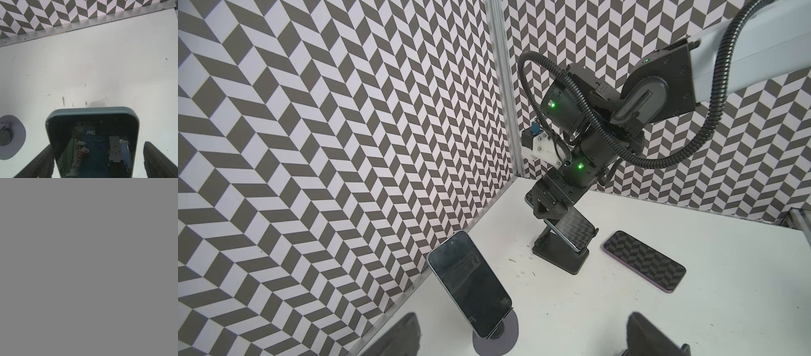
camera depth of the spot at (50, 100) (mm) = 234
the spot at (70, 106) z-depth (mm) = 227
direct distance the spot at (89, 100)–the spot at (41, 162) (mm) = 160
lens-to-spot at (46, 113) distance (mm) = 229
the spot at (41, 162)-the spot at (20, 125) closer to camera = spot at (41, 162)
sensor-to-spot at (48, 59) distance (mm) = 258
